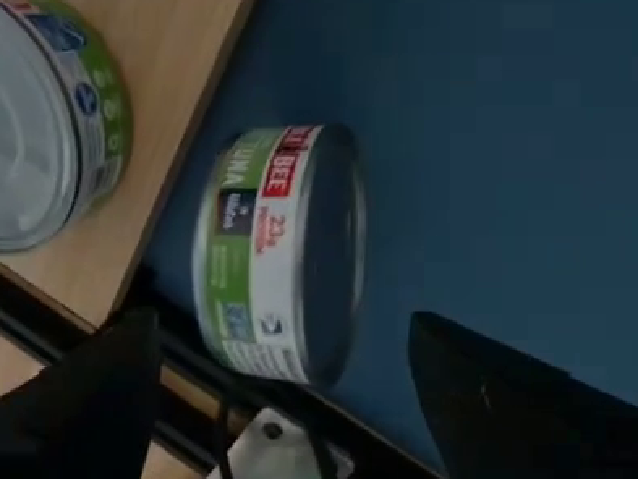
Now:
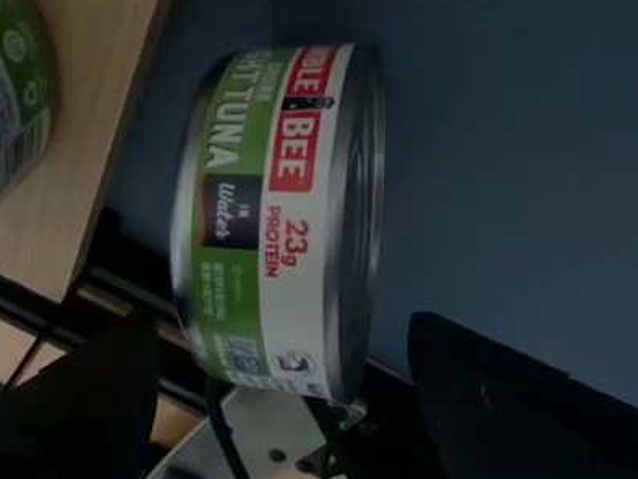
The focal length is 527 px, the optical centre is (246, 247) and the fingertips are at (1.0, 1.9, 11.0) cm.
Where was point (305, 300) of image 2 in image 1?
[280, 271]
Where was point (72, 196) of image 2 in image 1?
[125, 230]
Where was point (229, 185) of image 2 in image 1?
[236, 194]
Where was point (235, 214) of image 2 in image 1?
[238, 212]
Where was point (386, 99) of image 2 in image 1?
[363, 179]
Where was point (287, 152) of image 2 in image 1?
[275, 175]
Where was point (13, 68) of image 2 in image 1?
[107, 122]
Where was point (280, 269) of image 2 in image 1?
[265, 248]
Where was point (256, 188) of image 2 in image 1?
[253, 197]
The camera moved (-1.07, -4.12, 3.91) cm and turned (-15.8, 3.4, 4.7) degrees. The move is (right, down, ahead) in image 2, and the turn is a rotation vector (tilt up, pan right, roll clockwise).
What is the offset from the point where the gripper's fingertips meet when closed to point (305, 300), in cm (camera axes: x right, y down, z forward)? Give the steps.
Match in image 1: (280, 271)
Lens distortion: small
Without the rotation = (280, 271) rotated by (15.8, -3.4, -4.7) degrees = (245, 122)
Parallax in y = 122 - 300 = -178 px
Pixels from centre = 122 - 247 = -125 px
Depth = (focal length * move down - pixels from centre * move ahead) / parallax = (527 * (-4.12) - (-125) * 3.91) / (-178) = (-2171.24 - (-488.75)) / (-178) = -1682.49 / (-178) = 9.5 cm
Right of the camera = (x - centre x) * depth / focal length = (305 - 246) * 9.5 / 527 = 1.1 cm
Down from the camera = (y - centre y) * depth / focal length = (300 - 247) * 9.5 / 527 = 1.0 cm
From the fingertips = (right, down, depth) - fingertips = (1.1, 1.0, 9.5) - (1.0, 1.9, 11.0) = (0.1, -0.9, -1.5) cm
Is that point where the fingertips would close? maybe
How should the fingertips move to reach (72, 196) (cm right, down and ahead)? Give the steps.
Match in image 1: (125, 230)
Lens distortion: small
Without the rotation = (125, 230) rotated by (15.8, -3.4, -4.7) degrees = (78, 90)
Parallax in y = 90 - 196 = -106 px
Pixels from centre = 90 - 247 = -157 px
Depth = (focal length * move down - pixels from centre * move ahead) / parallax = (527 * (-4.12) - (-157) * 3.91) / (-106) = (-2171.24 - (-613.87)) / (-106) = -1557.37 / (-106) = 14.7 cm
Right of the camera = (x - centre x) * depth / focal length = (72 - 246) * 14.7 / 527 = -4.9 cm
Down from the camera = (y - centre y) * depth / focal length = (196 - 247) * 14.7 / 527 = -1.4 cm
From the fingertips = (right, down, depth) - fingertips = (-4.9, -1.4, 14.7) - (1.0, 1.9, 11.0) = (-5.9, -3.3, 3.7) cm
Is that point where the fingertips would close? no
